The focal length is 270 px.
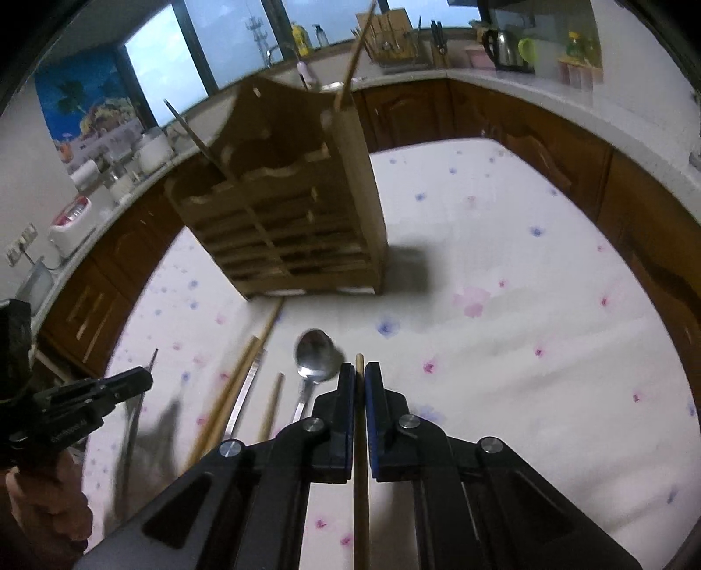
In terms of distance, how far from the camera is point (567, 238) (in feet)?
0.59

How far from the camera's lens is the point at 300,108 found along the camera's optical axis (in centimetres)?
14.9

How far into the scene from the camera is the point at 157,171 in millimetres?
1057

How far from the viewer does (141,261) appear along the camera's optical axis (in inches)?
34.80

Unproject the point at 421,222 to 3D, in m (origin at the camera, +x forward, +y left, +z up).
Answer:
(0.239, -0.062, 0.073)

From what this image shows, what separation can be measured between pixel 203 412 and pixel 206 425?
15 mm

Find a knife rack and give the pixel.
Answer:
[394,31]

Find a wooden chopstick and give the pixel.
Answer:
(359, 361)

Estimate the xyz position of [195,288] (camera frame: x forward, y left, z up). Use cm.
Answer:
(27.9, 18.8, 1.4)

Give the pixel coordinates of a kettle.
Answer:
(503, 45)

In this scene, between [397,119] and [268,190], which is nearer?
[268,190]

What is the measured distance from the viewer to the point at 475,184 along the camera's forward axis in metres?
0.26

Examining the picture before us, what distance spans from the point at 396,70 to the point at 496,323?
1.37 metres

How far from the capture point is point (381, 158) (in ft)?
1.20

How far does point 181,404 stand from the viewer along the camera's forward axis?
0.18 m

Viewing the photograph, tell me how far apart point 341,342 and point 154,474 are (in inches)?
7.75

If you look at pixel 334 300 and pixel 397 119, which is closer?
pixel 334 300

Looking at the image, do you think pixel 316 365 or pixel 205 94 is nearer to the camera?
pixel 316 365

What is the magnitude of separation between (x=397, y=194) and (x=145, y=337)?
0.34 m

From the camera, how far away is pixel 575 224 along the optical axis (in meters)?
0.19
